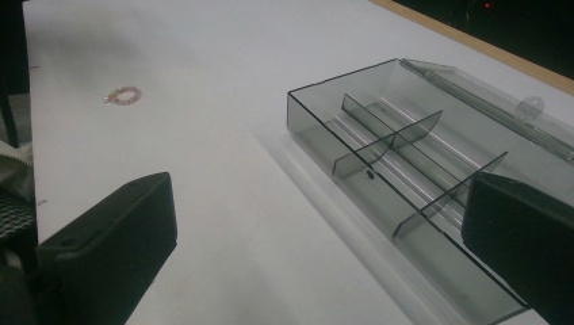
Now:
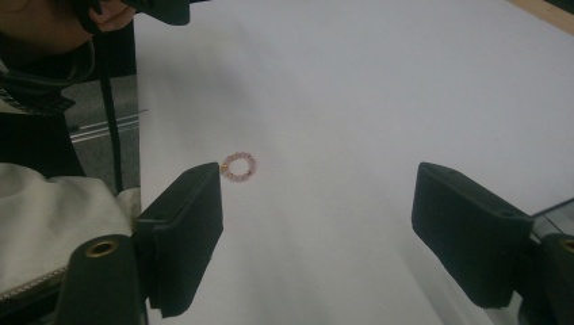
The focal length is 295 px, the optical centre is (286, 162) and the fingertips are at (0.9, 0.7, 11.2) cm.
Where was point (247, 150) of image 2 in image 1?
[133, 85]
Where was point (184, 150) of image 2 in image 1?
[76, 90]
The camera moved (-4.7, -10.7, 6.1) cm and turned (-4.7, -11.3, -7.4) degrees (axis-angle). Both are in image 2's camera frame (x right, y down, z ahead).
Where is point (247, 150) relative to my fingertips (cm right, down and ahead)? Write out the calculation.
Same point in image 1: (133, 85)
Lens distortion: small
With the camera's turn undone = (133, 85) rotated by (4.7, 11.3, 7.4) degrees = (210, 51)
Shift in y = 51 - 150 = -99 px
Pixels from centre = 51 - 162 = -111 px
Depth = (focal length × move down - pixels from centre × move ahead) / shift = (295 × (-10.7) - (-111) × 6.1) / (-99) = (-3156.5 - (-677.1)) / (-99) = -2479.4 / (-99) = 25.0 cm
Right of the camera = (x - centre x) × depth / focal length = (247 - 286) × 25.0 / 295 = -3.3 cm
Down from the camera = (y - centre y) × depth / focal length = (150 - 162) × 25.0 / 295 = -1.0 cm
Offset = (right, down, depth) - fingertips = (-3.3, -1.0, 25.0) - (0.9, 0.7, 11.2) = (-4.2, -1.7, 13.8) cm
Between the fingers? no
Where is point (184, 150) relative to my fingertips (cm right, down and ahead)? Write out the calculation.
Same point in image 1: (76, 90)
Lens distortion: small
With the camera's turn undone = (76, 90) rotated by (4.7, 11.3, 7.4) degrees = (161, 52)
Shift in y = 52 - 150 = -98 px
Pixels from centre = 52 - 162 = -110 px
Depth = (focal length × move down - pixels from centre × move ahead) / shift = (295 × (-10.7) - (-110) × 6.1) / (-98) = (-3156.5 - (-671)) / (-98) = -2485.5 / (-98) = 25.4 cm
Right of the camera = (x - centre x) × depth / focal length = (184 - 286) × 25.4 / 295 = -8.8 cm
Down from the camera = (y - centre y) × depth / focal length = (150 - 162) × 25.4 / 295 = -1.0 cm
Offset = (right, down, depth) - fingertips = (-8.8, -1.0, 25.4) - (0.9, 0.7, 11.2) = (-9.7, -1.7, 14.2) cm
Between the fingers? no
